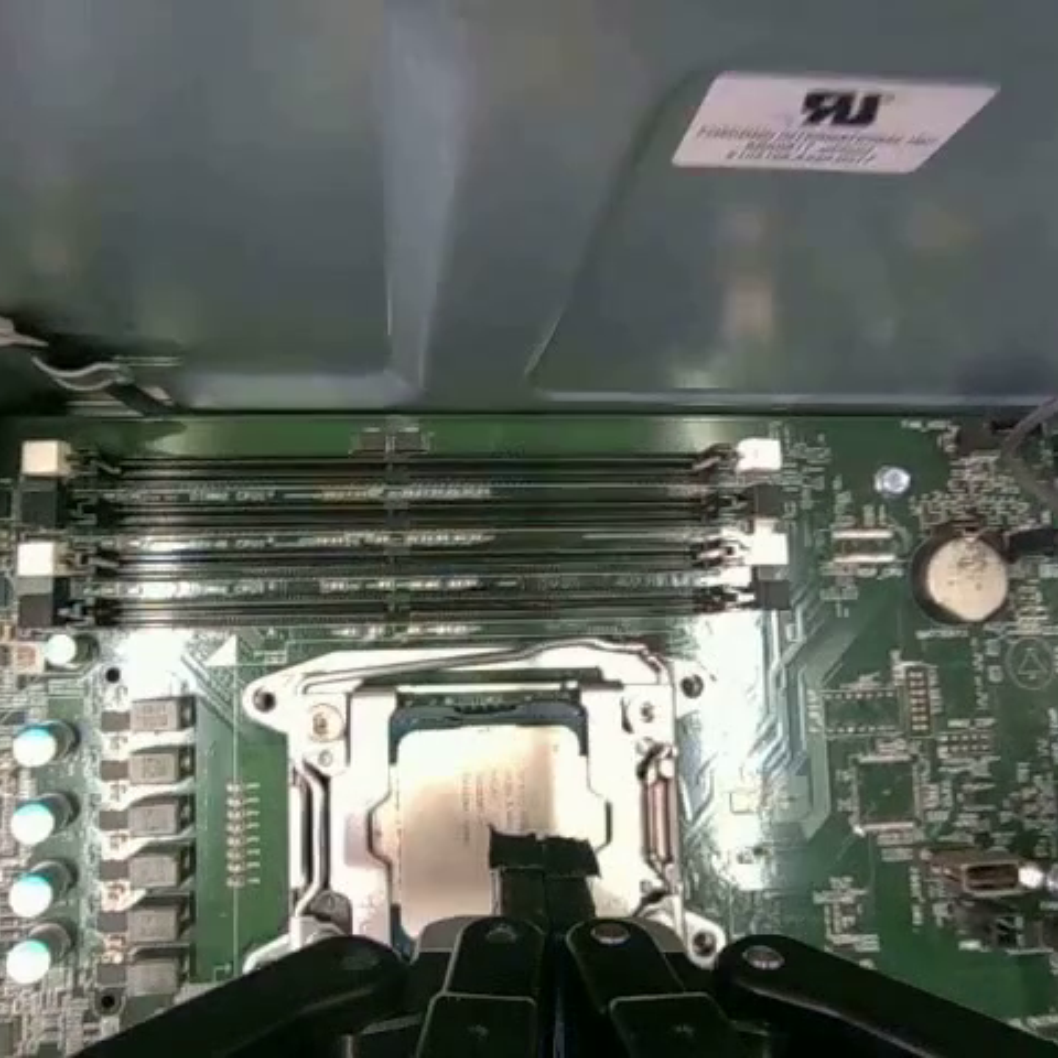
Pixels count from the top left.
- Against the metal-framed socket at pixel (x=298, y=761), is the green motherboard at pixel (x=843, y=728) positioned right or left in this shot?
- right
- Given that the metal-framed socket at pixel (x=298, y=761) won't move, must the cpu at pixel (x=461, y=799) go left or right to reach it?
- left
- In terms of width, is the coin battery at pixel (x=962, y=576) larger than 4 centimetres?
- no
